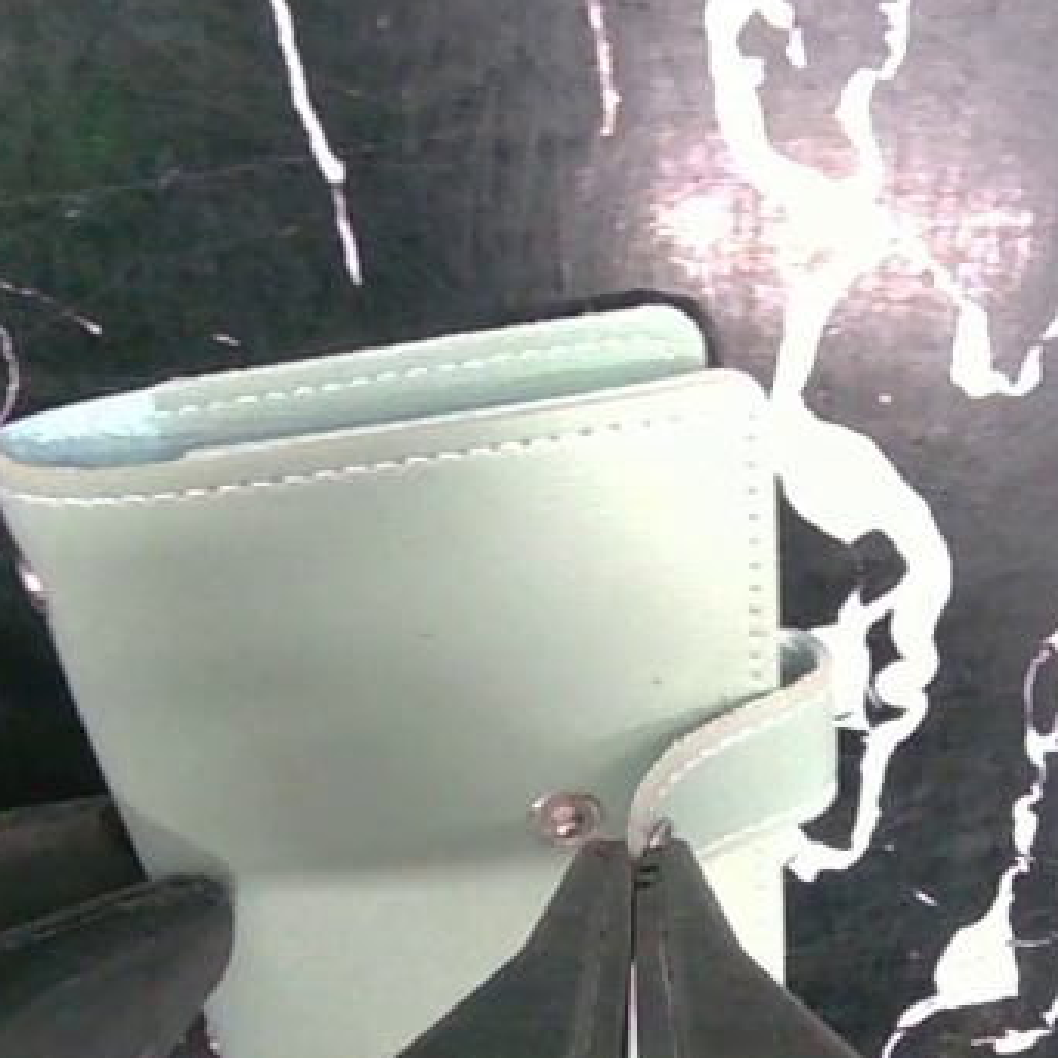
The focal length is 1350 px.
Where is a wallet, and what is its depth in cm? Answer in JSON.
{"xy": [400, 561], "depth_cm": 13.9}
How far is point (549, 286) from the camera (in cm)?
14.2
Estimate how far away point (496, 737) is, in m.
0.153
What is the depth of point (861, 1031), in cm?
21.2
